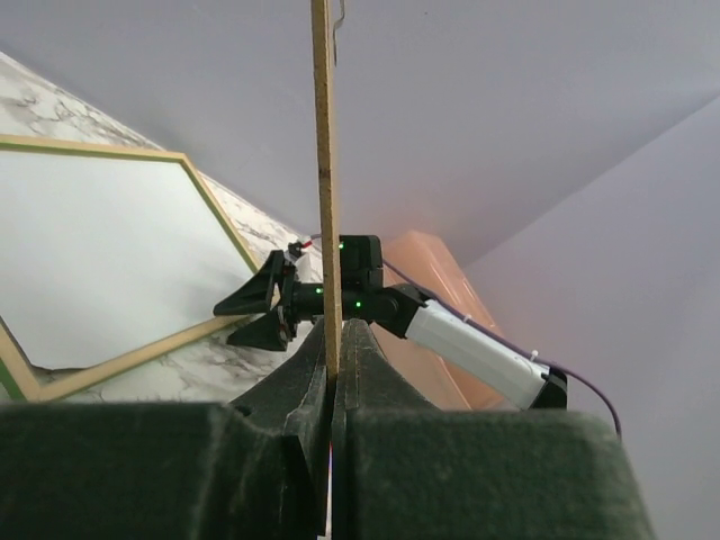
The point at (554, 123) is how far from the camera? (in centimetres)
Somewhere near 94.6 centimetres.
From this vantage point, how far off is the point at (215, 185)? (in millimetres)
I'd estimate 879 millimetres.
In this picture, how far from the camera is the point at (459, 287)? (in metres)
It's about 0.990 metres away.
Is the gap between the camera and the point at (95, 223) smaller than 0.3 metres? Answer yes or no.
no
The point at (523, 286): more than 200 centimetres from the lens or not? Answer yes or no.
no
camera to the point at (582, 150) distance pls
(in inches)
That's 40.2 inches.
